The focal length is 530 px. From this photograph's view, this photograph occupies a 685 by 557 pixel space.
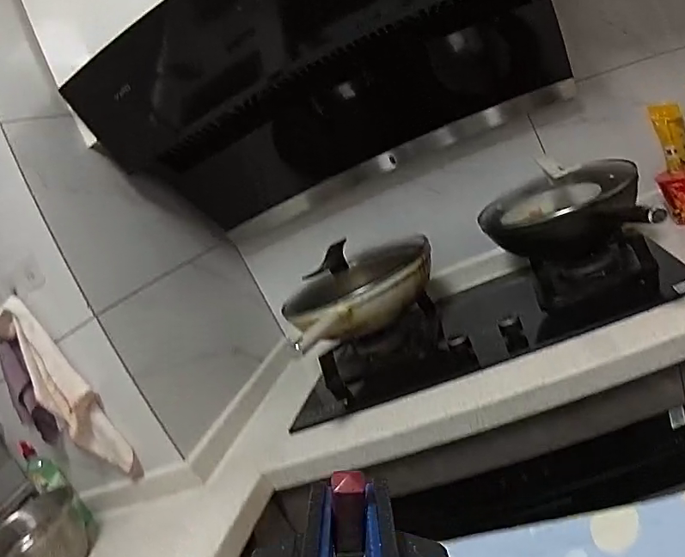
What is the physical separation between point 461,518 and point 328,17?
865mm

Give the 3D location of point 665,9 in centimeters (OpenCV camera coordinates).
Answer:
(73.5, -66.8, 96.7)

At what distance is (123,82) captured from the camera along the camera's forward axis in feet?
2.951

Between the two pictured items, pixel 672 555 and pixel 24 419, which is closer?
pixel 672 555

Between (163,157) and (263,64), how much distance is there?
1.004 feet

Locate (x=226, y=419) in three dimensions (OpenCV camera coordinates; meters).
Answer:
(-0.233, 0.275, 1.018)

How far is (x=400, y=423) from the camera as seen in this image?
0.766 m

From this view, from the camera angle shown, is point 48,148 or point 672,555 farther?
point 48,148

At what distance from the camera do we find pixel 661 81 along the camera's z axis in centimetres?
102.0

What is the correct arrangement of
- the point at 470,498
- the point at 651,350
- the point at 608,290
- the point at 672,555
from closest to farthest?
1. the point at 672,555
2. the point at 651,350
3. the point at 470,498
4. the point at 608,290

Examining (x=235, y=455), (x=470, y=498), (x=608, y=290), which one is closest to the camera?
(x=470, y=498)

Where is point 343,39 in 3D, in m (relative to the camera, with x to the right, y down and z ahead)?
(0.000, -0.419, 0.863)

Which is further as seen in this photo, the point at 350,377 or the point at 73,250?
the point at 350,377

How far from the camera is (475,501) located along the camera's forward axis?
769 millimetres

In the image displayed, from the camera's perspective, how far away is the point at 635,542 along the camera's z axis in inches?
16.10

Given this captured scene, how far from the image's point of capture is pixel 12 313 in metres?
0.836

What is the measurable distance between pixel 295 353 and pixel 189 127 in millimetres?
674

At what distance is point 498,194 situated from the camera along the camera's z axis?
119.2cm

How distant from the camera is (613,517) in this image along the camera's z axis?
0.442 m

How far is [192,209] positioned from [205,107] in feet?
1.169

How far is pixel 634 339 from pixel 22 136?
1047mm

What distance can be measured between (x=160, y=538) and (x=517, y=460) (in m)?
0.582

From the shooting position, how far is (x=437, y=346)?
97.4 cm
